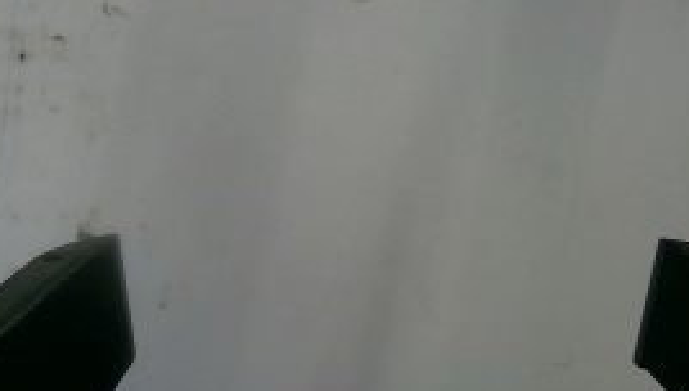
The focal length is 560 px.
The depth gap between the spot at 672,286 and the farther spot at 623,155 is 0.131 metres.
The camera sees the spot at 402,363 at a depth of 0.214 metres.
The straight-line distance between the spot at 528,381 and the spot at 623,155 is 0.094 metres.
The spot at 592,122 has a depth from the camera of 0.218 metres.
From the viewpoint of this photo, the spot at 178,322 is 0.216 metres away.
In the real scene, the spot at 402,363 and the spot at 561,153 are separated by 0.102 metres, point to point.
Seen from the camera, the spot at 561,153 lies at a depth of 0.217 metres.
